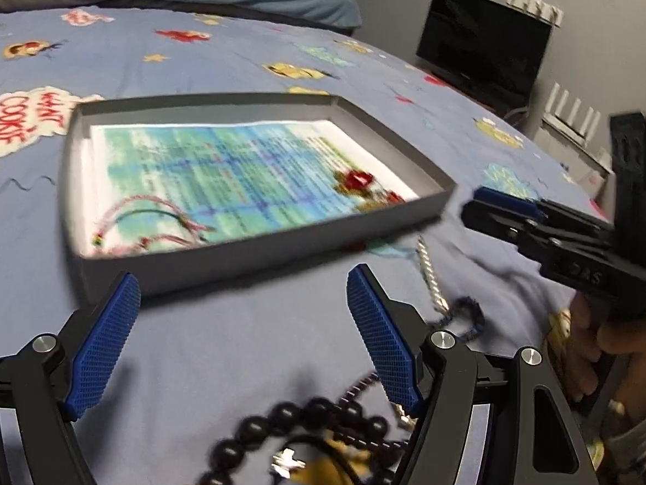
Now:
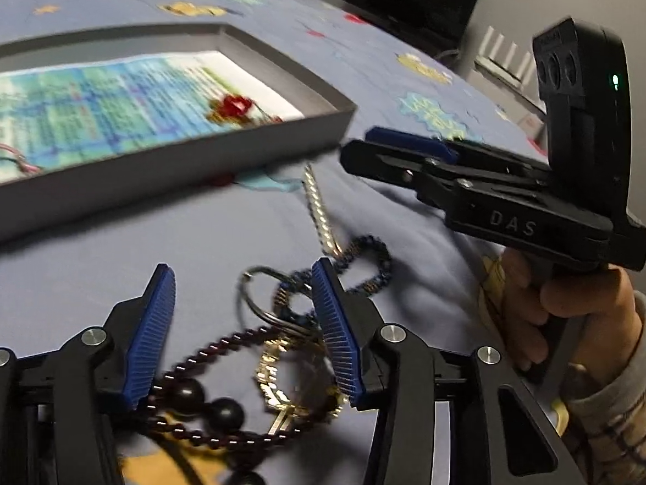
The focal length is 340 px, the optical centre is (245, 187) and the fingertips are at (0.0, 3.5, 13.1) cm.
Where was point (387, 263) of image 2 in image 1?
[480, 318]
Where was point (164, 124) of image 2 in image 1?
[301, 193]
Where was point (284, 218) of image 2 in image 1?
[405, 282]
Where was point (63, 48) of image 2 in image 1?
[194, 107]
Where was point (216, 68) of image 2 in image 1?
[331, 138]
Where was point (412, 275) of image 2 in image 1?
[497, 329]
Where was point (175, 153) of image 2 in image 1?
[326, 228]
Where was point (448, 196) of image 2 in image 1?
[543, 252]
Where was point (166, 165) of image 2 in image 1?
[317, 236]
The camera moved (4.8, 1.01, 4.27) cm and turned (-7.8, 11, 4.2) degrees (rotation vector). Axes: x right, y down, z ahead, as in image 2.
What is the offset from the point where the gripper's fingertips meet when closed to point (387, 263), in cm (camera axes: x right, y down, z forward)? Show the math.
In image 1: (480, 318)
Lens distortion: too large to triangulate
Depth: about 16.5 cm
Right of the camera: about 7.5 cm
Down from the camera: about 4.0 cm
Offset = (right, down, depth) - fingertips = (7.5, 4.0, 16.5) - (0.0, 3.5, 13.1) = (7.5, 0.5, 3.4) cm
Is that point where the fingertips would close? no
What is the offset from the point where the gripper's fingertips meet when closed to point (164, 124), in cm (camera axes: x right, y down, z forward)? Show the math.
In image 1: (301, 193)
Lens distortion: small
Without the rotation = (301, 193) rotated by (7.8, -11, -4.2) degrees = (234, 145)
Disparity in x = 234 - 164 = 70 px
Pixels from centre = 234 - 245 = -11 px
Depth = (focal length * move right - pixels from centre * move ahead) / disparity = (340 * 4.8 - (-11) * 4.27) / 70 = (1632 - (-46.97)) / 70 = 1678.97 / 70 = 24.0 cm
Right of the camera: about -5.9 cm
Down from the camera: about -4.6 cm
Offset = (right, down, depth) - fingertips = (-5.9, -4.6, 24.0) - (0.0, 3.5, 13.1) = (-5.9, -8.1, 10.9) cm
Is that point where the fingertips would close? no
